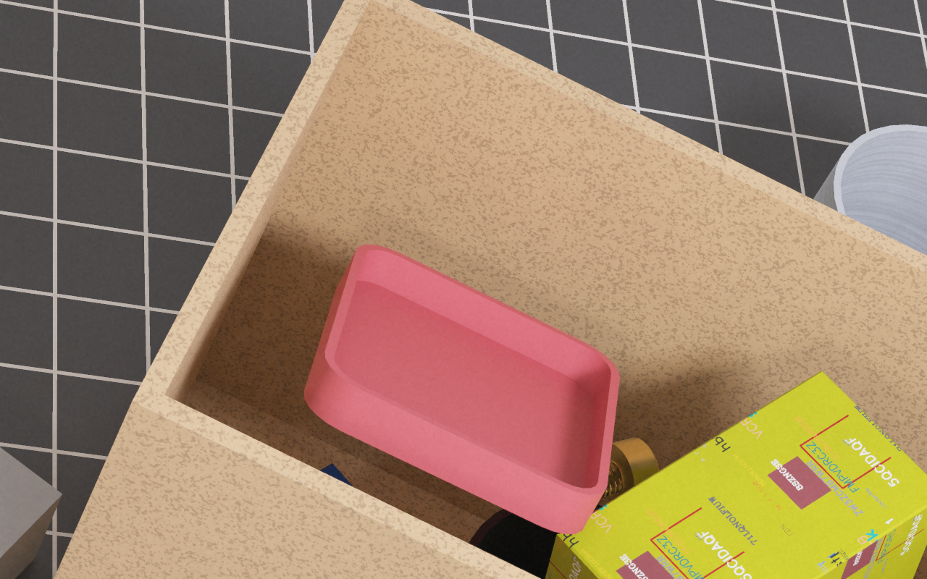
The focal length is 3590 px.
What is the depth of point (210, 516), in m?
1.065
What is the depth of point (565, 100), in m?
1.172
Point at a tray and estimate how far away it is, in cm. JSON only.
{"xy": [466, 389], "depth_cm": 116.1}
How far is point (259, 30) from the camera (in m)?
1.450
